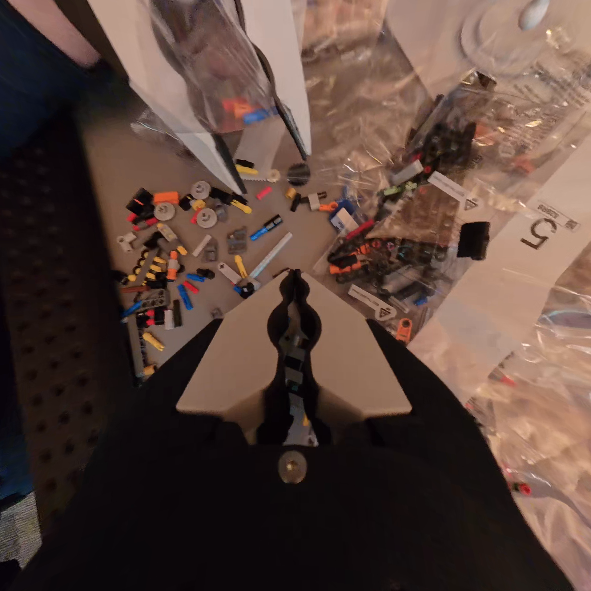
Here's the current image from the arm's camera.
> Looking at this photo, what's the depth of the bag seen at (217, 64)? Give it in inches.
3 inches, roughly.
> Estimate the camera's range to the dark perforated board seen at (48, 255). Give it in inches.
The camera is 9 inches from the dark perforated board seen at (48, 255).
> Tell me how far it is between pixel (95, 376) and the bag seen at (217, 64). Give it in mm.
220 millimetres or so.
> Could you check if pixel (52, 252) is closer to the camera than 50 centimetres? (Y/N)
Y.
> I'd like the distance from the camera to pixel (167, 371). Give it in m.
Close to 0.07 metres.
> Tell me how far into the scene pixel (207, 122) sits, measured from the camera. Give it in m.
Estimated at 0.12 metres.
